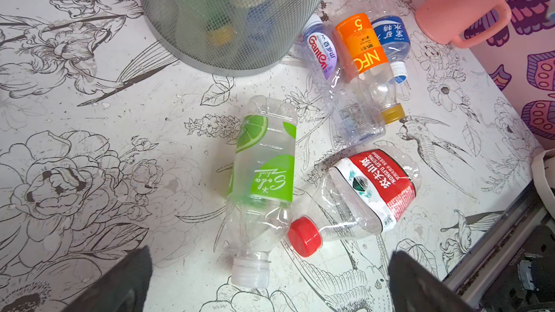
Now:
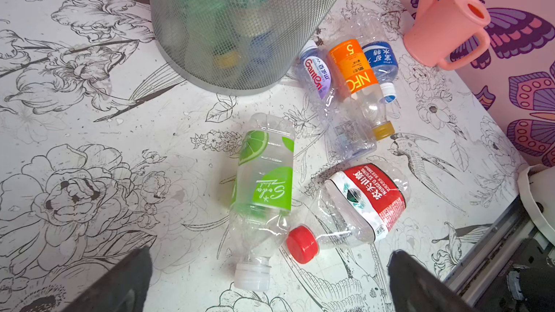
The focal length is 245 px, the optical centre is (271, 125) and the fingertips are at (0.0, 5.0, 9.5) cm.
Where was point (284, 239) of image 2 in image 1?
[285, 231]
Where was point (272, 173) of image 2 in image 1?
[272, 161]
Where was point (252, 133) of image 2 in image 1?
[250, 118]
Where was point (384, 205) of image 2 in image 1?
[393, 194]
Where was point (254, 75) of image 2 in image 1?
[253, 53]
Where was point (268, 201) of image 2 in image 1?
[268, 192]
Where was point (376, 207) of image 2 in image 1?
[384, 196]
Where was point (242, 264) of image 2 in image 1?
[240, 260]
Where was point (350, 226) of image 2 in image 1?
[356, 217]
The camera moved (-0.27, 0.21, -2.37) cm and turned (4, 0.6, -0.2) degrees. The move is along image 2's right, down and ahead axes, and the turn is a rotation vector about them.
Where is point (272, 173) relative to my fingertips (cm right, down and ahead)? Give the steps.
Same point in image 1: (272, 161)
Lens distortion: small
Corrected for the turn = (272, 161) rotated by (-4, -0.6, 0.2) degrees = (269, 179)
Shift in y = 179 − 173 = 6 px, too small to triangulate
Depth by eye ≈ 24.7 cm
Right of the camera ≈ 0.1 cm
Down from the camera ≈ 4.5 cm
Offset = (right, down, depth) − fingertips = (0.1, 4.5, 24.7) − (0.0, 5.0, 9.5) = (0.1, -0.5, 15.2) cm
Is that point where the fingertips would close? no
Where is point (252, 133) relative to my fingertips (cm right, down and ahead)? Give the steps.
Same point in image 1: (250, 118)
Lens distortion: small
Corrected for the turn = (250, 118) rotated by (-4, -0.6, 0.2) degrees = (247, 135)
Shift in x = 247 − 252 = -5 px, too small to triangulate
Depth by eye ≈ 26.5 cm
Right of the camera = (x − centre x) × depth / focal length = (252 − 271) × 26.5 / 245 = -2.1 cm
Down from the camera = (y − centre y) × depth / focal length = (133 − 125) × 26.5 / 245 = 0.9 cm
Offset = (right, down, depth) − fingertips = (-2.1, 0.9, 26.5) − (0.0, 5.0, 9.5) = (-2.1, -4.1, 17.0) cm
Is that point where the fingertips would close? no
